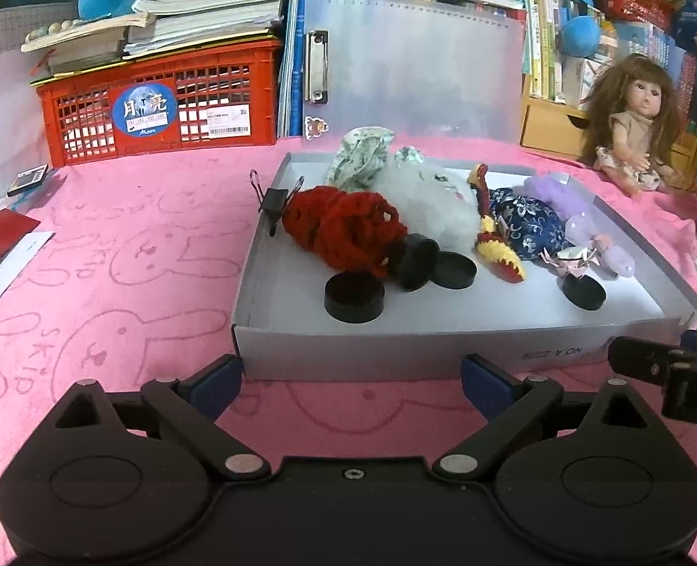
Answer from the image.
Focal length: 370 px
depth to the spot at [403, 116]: 466 millimeters
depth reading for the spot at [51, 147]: 403 millimeters
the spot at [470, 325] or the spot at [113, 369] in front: the spot at [113, 369]
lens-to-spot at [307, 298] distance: 203 millimeters
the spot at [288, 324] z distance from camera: 187 millimeters
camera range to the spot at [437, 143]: 464 millimeters
